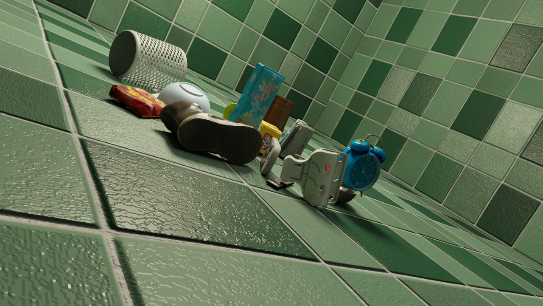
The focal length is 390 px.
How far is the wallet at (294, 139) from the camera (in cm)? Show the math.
Opposite edges: (307, 124), (280, 158)
Real size across the view: about 14.1 cm
Apparent size = sqrt((307 - 280)^2 + (158 - 124)^2) = 43 px
Depth = focal length * real size / apparent size = 390 * 14.1 / 43 = 127.9 cm
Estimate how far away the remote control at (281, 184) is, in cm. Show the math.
Opposite edges: (267, 184), (294, 182)
Real size across the view: about 6.1 cm
Apparent size = sqrt((294 - 267)^2 + (184 - 182)^2) = 27 px
Depth = focal length * real size / apparent size = 390 * 6.1 / 27 = 88.1 cm
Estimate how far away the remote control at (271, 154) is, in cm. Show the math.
Opposite edges: (278, 140), (261, 173)
Real size across the view: about 9.2 cm
Apparent size = sqrt((278 - 261)^2 + (173 - 140)^2) = 37 px
Depth = focal length * real size / apparent size = 390 * 9.2 / 37 = 97.0 cm
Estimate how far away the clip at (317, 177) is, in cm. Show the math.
Opposite edges: (279, 177), (343, 177)
Real size across the view: about 14.0 cm
Apparent size = 343 - 279 = 64 px
Depth = focal length * real size / apparent size = 390 * 14.0 / 64 = 85.3 cm
